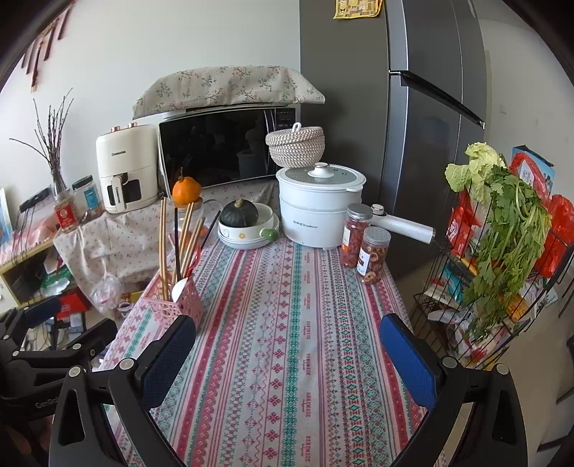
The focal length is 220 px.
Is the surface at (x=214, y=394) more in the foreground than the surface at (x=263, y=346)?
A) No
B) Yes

B) Yes

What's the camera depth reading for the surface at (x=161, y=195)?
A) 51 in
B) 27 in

B) 27 in

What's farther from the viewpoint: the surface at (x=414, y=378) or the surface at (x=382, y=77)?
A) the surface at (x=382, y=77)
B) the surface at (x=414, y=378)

A) the surface at (x=382, y=77)

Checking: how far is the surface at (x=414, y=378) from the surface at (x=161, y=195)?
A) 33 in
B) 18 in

A) 33 in

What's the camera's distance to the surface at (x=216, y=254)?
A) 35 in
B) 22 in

B) 22 in

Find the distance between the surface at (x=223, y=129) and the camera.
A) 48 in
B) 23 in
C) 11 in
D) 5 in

B) 23 in

